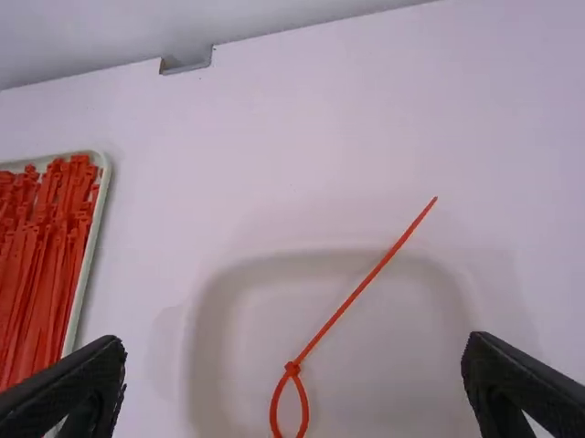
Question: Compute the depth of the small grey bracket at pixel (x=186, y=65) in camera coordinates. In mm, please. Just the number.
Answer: 420

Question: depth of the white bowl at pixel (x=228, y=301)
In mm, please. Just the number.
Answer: 273

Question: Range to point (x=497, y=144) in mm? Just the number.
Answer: 285

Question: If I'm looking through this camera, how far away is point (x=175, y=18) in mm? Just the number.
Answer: 395

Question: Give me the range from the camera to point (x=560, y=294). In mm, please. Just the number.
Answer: 235

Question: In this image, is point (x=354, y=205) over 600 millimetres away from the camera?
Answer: no

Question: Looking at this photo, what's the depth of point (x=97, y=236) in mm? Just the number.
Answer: 340

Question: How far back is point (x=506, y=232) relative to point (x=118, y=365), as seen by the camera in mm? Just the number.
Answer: 166

